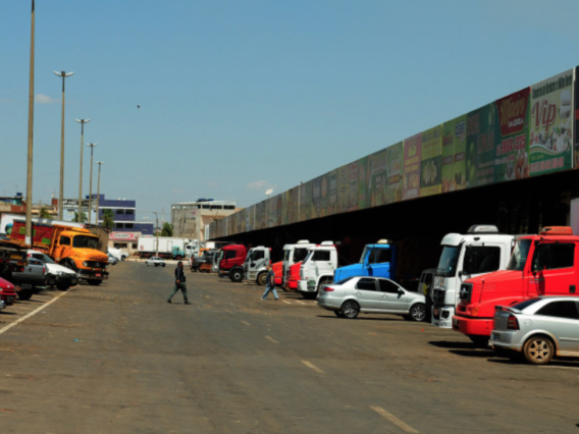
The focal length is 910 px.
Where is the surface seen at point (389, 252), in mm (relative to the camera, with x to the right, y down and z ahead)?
(4379, 1534, 39603)

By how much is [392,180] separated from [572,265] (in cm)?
2216

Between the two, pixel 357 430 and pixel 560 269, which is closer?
pixel 357 430

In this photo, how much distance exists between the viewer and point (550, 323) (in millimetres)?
19230

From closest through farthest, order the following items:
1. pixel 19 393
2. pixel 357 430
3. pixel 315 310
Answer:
pixel 357 430, pixel 19 393, pixel 315 310

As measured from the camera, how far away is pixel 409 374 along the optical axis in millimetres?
16676

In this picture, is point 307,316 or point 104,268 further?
point 104,268

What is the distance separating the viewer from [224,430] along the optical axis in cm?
1010

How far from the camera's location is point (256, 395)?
42.6ft

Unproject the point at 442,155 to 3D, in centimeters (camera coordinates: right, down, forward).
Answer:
(607, -244, 3591)

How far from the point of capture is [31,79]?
46257mm

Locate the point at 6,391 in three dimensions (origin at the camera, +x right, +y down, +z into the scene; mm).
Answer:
(-3904, 2413, 12649)

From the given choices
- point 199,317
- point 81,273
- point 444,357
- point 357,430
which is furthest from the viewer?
point 81,273

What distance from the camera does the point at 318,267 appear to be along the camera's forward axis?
4579 cm

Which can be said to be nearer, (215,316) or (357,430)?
(357,430)

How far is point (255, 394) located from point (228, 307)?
24.8 metres

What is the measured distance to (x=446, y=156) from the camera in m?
35.4

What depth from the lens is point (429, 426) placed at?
10.8 metres

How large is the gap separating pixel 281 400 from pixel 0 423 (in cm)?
392

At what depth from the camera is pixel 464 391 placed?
47.2 ft

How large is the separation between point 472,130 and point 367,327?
28.9ft

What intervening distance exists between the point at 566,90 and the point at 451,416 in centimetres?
1631

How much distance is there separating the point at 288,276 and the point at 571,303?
31.7m
